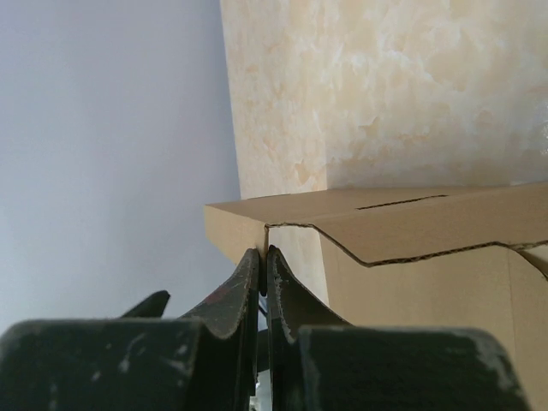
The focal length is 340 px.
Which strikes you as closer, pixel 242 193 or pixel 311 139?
pixel 311 139

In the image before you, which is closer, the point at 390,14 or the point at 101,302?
the point at 390,14

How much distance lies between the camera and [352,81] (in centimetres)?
28.1

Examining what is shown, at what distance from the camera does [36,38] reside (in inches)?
22.56

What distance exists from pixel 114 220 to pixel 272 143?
415 mm

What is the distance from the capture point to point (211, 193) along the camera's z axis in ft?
2.50

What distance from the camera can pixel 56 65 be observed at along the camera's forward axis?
59.4cm

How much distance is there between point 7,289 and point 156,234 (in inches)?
12.03

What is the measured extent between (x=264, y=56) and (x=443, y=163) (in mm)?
329

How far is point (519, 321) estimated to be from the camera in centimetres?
17.5

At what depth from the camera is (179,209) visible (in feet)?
2.45

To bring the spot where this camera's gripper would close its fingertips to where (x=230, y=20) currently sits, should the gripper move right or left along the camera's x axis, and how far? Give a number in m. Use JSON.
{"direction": "left", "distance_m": 0.070}

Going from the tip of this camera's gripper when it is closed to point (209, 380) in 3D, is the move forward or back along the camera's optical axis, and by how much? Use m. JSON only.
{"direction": "back", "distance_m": 0.114}

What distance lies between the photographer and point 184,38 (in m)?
0.65

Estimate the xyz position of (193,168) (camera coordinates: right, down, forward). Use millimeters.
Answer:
(-176, -87, 731)

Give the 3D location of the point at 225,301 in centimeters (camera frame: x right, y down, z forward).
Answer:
(-1.2, 2.4, 8.6)

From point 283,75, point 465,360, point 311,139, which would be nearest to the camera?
point 465,360

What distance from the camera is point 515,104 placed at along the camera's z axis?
0.16 m

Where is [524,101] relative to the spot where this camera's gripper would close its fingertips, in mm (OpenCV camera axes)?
(122, -71, 7)

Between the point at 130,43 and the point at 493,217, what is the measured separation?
0.69 meters

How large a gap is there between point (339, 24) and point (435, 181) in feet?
0.53

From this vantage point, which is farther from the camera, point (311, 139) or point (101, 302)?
point (101, 302)

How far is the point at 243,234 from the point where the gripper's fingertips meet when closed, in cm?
2.5

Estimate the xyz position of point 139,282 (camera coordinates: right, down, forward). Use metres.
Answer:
(-0.307, 0.168, 0.762)

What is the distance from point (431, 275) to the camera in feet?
0.76

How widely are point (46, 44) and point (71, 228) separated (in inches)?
13.50

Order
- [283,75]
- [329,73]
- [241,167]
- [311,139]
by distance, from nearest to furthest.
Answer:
[329,73] → [311,139] → [283,75] → [241,167]
